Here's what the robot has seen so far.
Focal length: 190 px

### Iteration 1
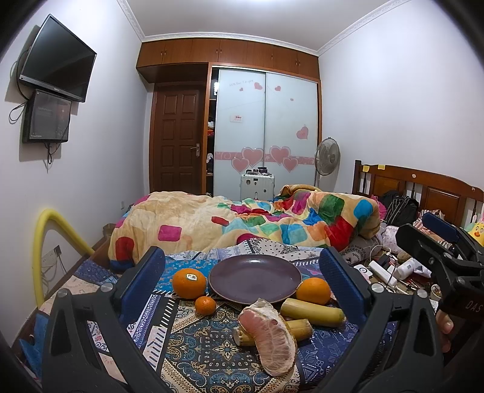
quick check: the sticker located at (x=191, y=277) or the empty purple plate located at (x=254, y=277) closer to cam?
That would be the sticker.
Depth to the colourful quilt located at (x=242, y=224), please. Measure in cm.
I'd say 74.5cm.
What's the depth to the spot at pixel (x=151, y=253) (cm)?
9.7cm from the camera.
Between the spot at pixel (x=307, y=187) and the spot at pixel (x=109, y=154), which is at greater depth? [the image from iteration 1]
The more distant is the spot at pixel (x=109, y=154).

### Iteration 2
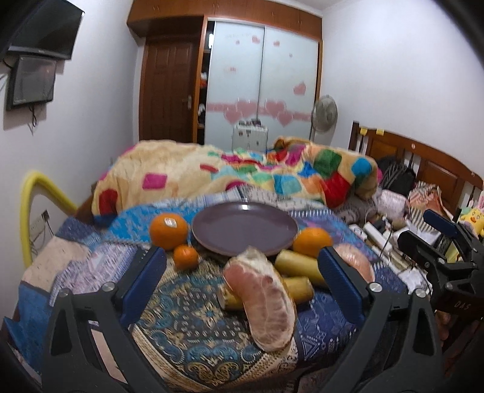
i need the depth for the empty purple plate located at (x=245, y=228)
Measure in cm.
Roughly 34.6cm from the viewpoint.

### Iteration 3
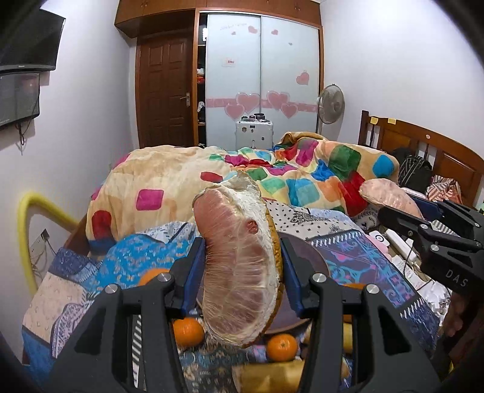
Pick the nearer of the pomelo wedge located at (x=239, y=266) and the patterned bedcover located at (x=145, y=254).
That would be the pomelo wedge.

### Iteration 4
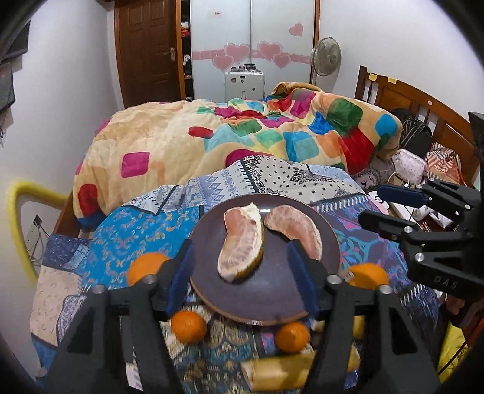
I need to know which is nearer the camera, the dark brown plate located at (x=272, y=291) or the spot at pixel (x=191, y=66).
Pretty sure it's the dark brown plate located at (x=272, y=291).
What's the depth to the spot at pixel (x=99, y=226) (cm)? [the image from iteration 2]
The camera is 55.3cm from the spot at pixel (x=99, y=226).
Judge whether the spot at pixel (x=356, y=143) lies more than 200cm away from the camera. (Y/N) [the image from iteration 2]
N
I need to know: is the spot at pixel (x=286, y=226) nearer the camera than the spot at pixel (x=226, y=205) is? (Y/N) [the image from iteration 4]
Y
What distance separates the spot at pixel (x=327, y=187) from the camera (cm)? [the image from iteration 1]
Maybe 217.7cm.
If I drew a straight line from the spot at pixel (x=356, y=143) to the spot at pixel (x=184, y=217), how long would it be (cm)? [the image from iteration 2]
Best guess: 177.5cm.
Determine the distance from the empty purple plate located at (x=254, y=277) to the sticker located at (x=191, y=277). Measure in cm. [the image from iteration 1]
Best guess: 14.3cm.
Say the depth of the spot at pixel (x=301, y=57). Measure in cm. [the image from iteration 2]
About 180.4cm.
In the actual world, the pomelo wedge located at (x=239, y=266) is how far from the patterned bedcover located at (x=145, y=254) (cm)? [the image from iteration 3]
It's about 26.2cm.
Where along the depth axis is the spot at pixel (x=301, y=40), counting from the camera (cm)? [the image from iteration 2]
The spot at pixel (x=301, y=40) sits about 169.0cm away.
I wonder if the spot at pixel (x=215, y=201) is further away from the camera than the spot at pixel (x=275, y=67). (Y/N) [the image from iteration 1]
N
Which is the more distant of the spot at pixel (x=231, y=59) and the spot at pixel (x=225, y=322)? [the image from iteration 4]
The spot at pixel (x=231, y=59).
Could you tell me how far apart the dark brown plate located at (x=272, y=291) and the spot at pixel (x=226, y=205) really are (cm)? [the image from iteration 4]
Straight line: 14.2cm.
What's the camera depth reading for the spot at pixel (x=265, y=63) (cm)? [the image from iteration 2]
The spot at pixel (x=265, y=63) sits about 180.5cm away.
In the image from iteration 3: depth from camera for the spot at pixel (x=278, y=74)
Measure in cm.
It's 176.5cm away.
